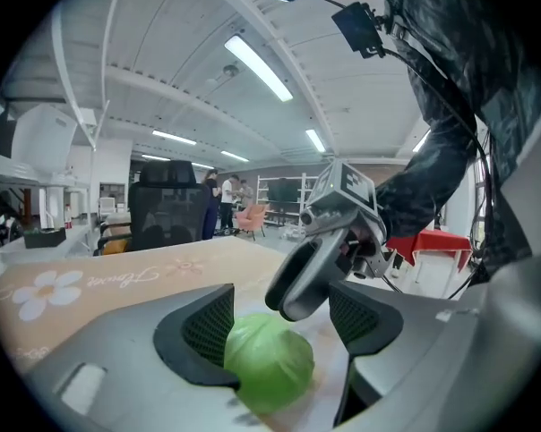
How far from the camera would you say the spot at pixel (363, 185) is? Reply in plain English.
About 13.6 cm from the camera.
What's the front-to-back distance from the spot at pixel (296, 266) to the spot at pixel (193, 249), relative to the camera? Reply in plain English.
23.7 cm farther.
Depth estimate for the spot at pixel (213, 266), please. Reply in plain English.
About 30.7 cm.
Looking from the camera, how much further away is the spot at pixel (284, 122) than the spot at pixel (276, 333)? Reply in plain English.
My estimate is 268.2 cm.
Tell me how far into the scene the spot at pixel (330, 241) sits, measured from the camera. Reply in plain English.
11.9 cm from the camera.
